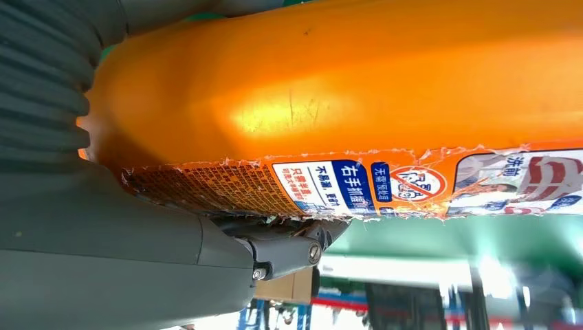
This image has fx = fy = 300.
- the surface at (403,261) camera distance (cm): 66.9
